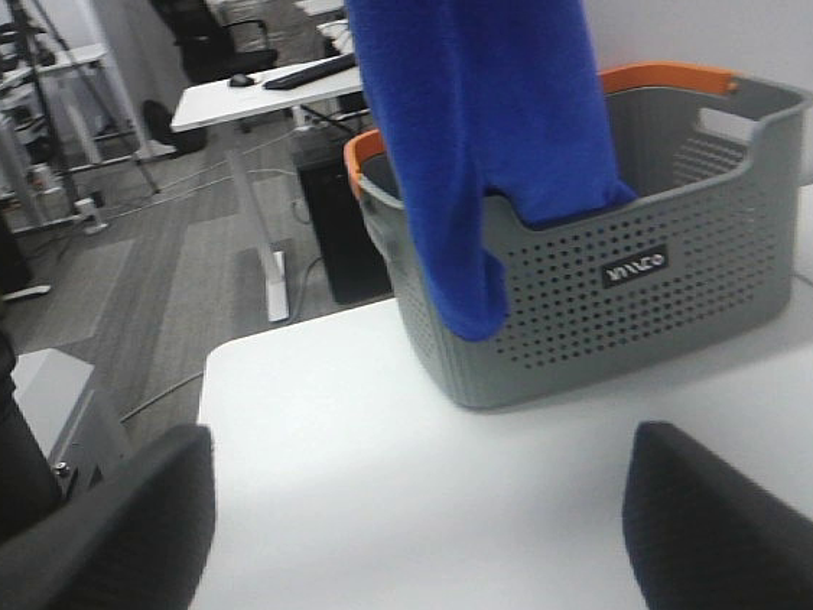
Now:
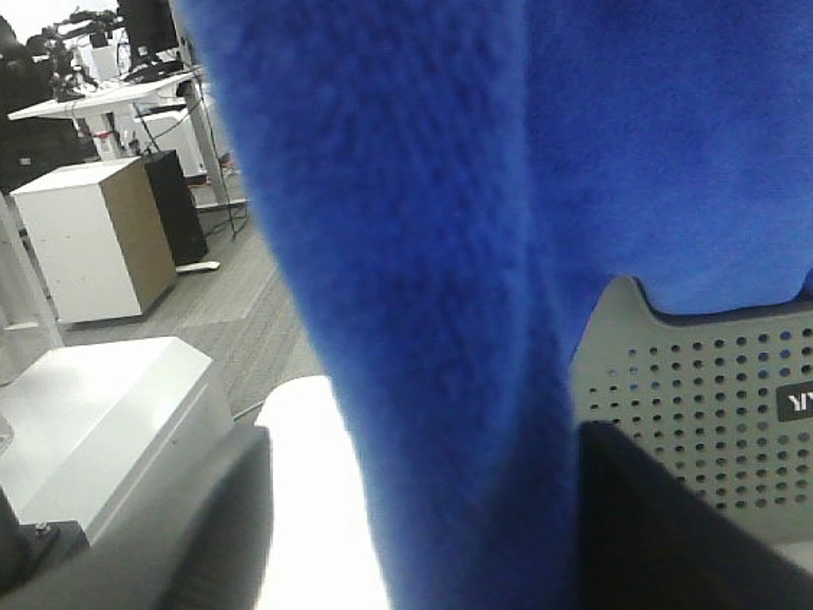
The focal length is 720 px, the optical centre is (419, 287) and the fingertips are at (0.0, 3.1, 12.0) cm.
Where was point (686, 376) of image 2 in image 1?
[546, 266]
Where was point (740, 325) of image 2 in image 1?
[574, 227]
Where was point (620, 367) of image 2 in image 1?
[505, 265]
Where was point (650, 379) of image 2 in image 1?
[524, 271]
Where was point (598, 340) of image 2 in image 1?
[490, 247]
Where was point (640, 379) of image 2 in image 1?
[518, 272]
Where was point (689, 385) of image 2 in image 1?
[548, 271]
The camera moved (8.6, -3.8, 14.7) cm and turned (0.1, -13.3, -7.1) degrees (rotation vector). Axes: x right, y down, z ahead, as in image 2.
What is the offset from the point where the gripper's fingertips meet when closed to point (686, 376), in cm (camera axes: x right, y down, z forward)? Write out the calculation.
In image 1: (546, 266)
Lens distortion: small
With the camera's turn undone = (546, 266) rotated by (-0.1, 13.3, 7.1) degrees = (730, 294)
Parallax in y = 294 - 376 = -82 px
Pixels from centre = 294 - 287 = 7 px
Depth = (focal length × move down - pixels from centre × move ahead) / parallax = (720 × (-3.8) - 7 × 14.7) / (-82) = (-2736 - 102.9) / (-82) = -2838.9 / (-82) = 34.6 cm
Right of the camera = (x - centre x) × depth / focal length = (686 - 419) × 34.6 / 720 = 12.8 cm
Down from the camera = (y - centre y) × depth / focal length = (376 - 287) × 34.6 / 720 = 4.3 cm
From the fingertips = (right, down, depth) - fingertips = (12.8, 4.3, 34.6) - (0.0, 3.1, 12.0) = (12.8, 1.2, 22.6) cm
Is that point where the fingertips would close? no
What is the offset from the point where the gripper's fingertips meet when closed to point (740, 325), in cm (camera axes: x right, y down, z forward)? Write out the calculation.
In image 1: (574, 227)
Lens distortion: small
With the camera's turn undone = (574, 227) rotated by (-0.1, 13.3, 7.1) degrees = (768, 256)
Parallax in y = 256 - 325 = -69 px
Pixels from centre = 256 - 287 = -31 px
Depth = (focal length × move down - pixels from centre × move ahead) / parallax = (720 × (-3.8) - (-31) × 14.7) / (-69) = (-2736 - (-455.7)) / (-69) = -2280.3 / (-69) = 33.0 cm
Right of the camera = (x - centre x) × depth / focal length = (740 - 419) × 33.0 / 720 = 14.7 cm
Down from the camera = (y - centre y) × depth / focal length = (325 - 287) × 33.0 / 720 = 1.7 cm
From the fingertips = (right, down, depth) - fingertips = (14.7, 1.7, 33.0) - (0.0, 3.1, 12.0) = (14.7, -1.4, 21.0) cm
Is that point where the fingertips would close? no
